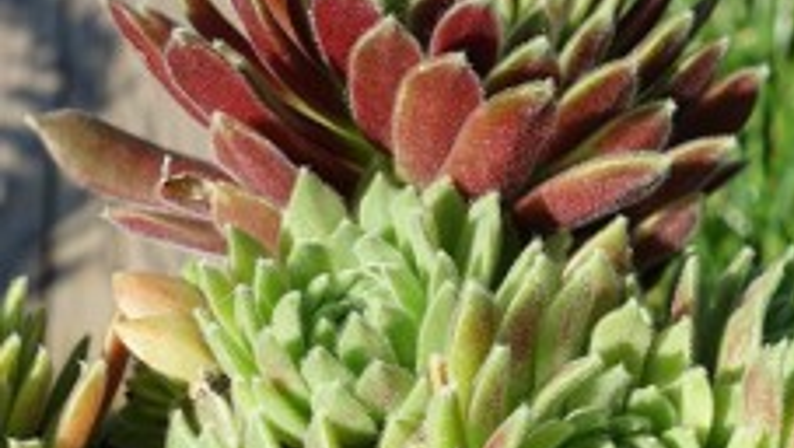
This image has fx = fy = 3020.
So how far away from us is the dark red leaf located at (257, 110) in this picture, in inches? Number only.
13.2
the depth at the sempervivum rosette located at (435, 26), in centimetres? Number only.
33.2
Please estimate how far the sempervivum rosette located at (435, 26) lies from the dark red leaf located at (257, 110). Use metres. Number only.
0.022
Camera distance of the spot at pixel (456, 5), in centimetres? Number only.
32.7
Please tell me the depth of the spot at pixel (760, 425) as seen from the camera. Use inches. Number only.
12.4
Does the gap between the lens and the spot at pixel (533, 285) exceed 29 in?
no
